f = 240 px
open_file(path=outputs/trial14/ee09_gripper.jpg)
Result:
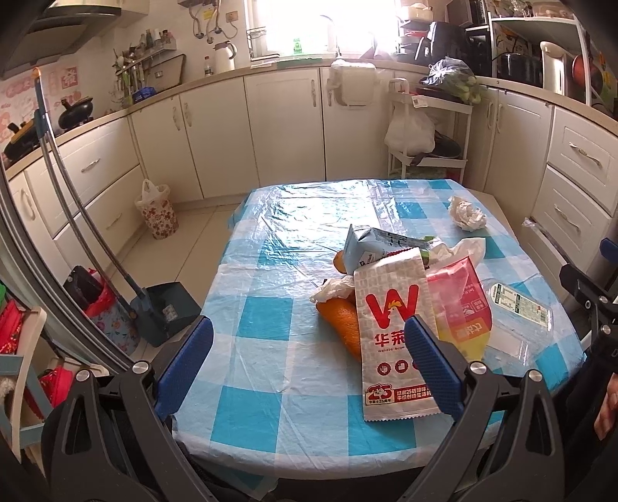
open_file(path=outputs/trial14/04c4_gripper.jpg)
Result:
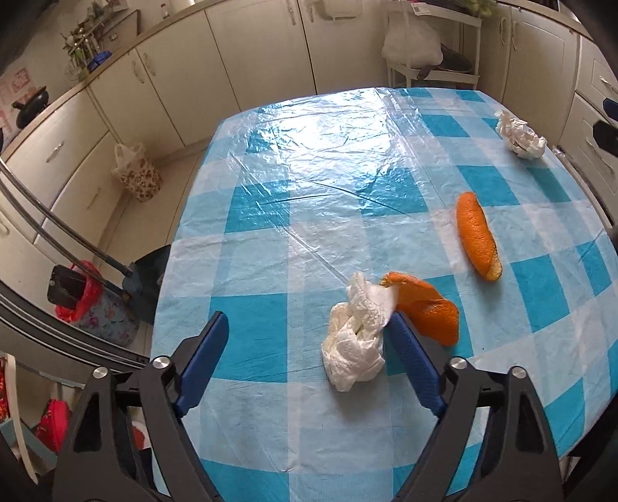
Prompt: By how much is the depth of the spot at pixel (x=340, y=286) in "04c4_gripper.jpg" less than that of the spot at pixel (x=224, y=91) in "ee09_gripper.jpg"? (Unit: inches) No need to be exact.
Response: 31

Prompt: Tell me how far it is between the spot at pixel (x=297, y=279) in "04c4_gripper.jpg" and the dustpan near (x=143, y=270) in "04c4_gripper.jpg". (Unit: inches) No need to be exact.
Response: 30

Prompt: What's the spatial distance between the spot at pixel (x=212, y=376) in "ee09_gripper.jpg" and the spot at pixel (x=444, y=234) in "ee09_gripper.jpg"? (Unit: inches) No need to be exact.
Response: 15

